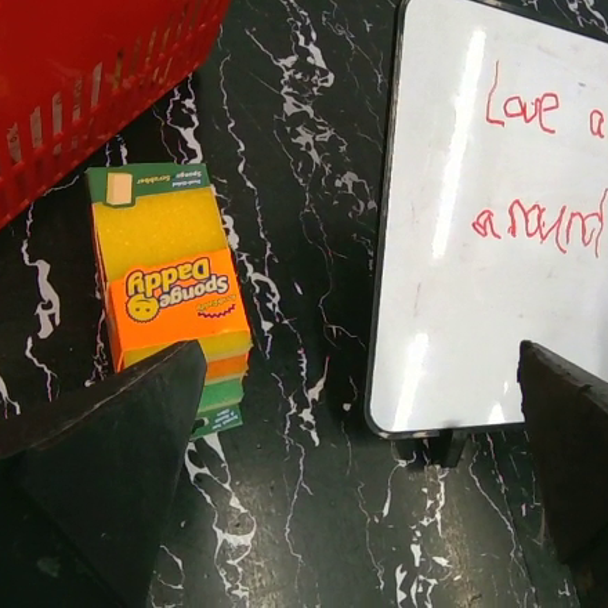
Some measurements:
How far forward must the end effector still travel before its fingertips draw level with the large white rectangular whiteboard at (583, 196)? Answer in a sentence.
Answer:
The gripper's remaining advance to be level with the large white rectangular whiteboard at (583, 196) is 9.1 inches.
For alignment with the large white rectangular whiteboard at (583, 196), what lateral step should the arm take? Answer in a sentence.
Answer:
To be in line with the large white rectangular whiteboard at (583, 196), the fingertips should slide 6.6 inches right.
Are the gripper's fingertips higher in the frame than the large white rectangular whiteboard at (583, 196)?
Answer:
No.
